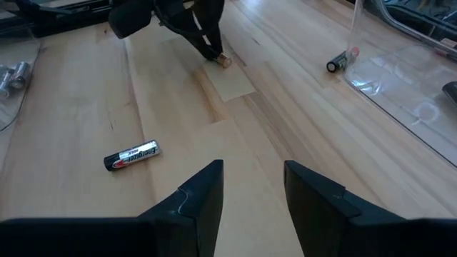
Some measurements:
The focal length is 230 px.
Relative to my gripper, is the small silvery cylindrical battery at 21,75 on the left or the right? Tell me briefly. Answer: My answer: left.
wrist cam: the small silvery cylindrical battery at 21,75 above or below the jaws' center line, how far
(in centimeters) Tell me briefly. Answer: Around 1.6 cm up, I think.
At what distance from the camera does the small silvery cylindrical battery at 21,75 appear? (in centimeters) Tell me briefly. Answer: Around 31.1 cm.
